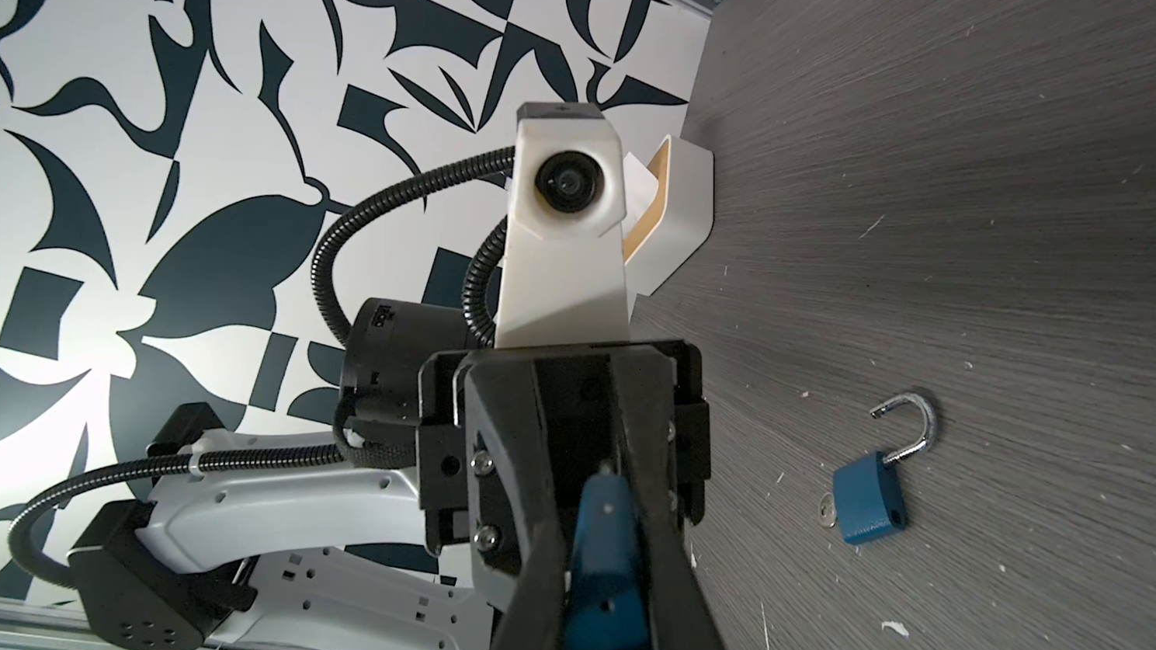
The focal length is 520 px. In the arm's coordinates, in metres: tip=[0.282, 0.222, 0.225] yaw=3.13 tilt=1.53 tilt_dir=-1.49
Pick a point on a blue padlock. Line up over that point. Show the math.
Blue padlock: at (866, 511)
Where the gripper would land: below the picture
Error right in the picture ≈ -0.094 m
Error up in the picture ≈ 0.109 m
Picture right, in the arm's axes = (cos(yaw), sin(yaw)) = (cos(3.13), sin(3.13)) = (-1.000, 0.012)
Picture up, in the arm's axes = (-sin(yaw), cos(yaw)) = (-0.012, -1.000)
Move = error right * picture right + error up * picture up = -0.094 * (-1.000, 0.012) + 0.109 * (-0.012, -1.000) = (0.093, -0.110) m
Goal = tip + move = (0.282, 0.222) + (0.093, -0.110) = (0.375, 0.112) m
Length of the move = sqrt(0.093^2 + (-0.110)^2) = 0.144 m
Already lined up (within 0.02 m)? 0.144 >= 0.02, so no
